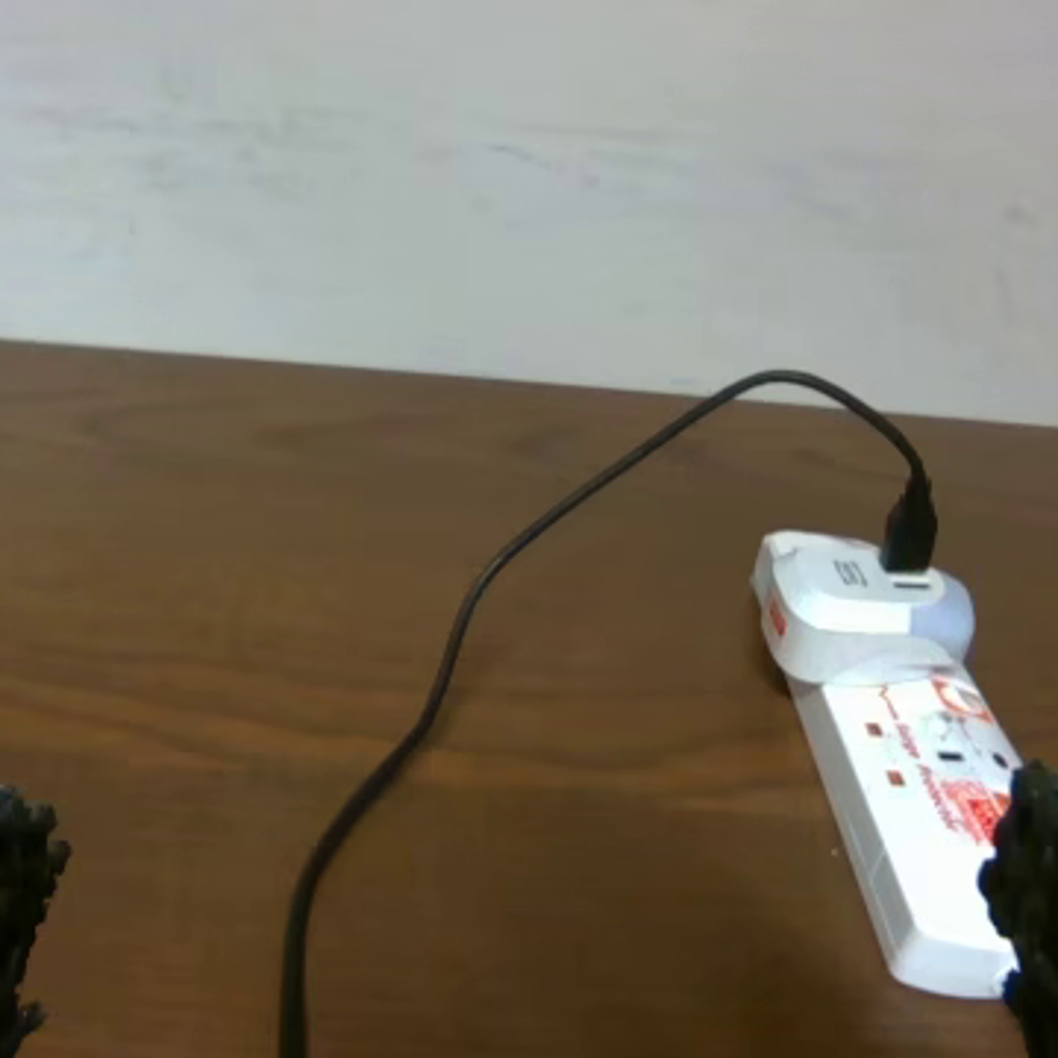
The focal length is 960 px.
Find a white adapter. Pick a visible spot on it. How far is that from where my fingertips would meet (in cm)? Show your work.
Where the fingertips would meet: pixel (495, 875), depth ≈ 9.5 cm
White adapter: pixel (868, 630), depth ≈ 32.4 cm
Forward = object depth − fingertip depth = 32.4 − 9.5 = 22.9 cm
Right of the fingertips ≈ 12.7 cm
Down from the fingertips ≈ 0.1 cm
Total distance = √(forward² + right² + down²) = √(22.9² + 12.7² + 0.1²) = 26.2 cm
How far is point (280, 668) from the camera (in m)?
0.363
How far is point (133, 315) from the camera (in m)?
0.604
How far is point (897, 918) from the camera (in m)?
0.266
